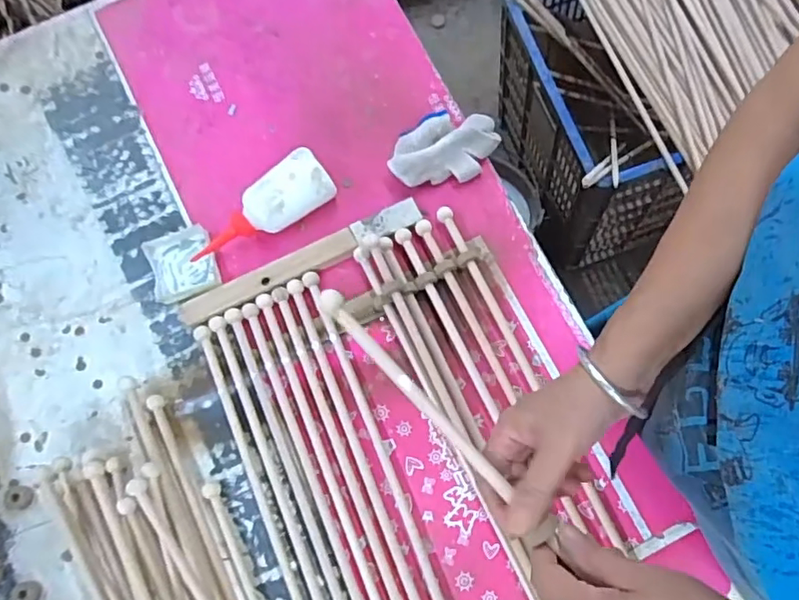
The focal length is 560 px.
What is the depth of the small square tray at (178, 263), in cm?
66.1
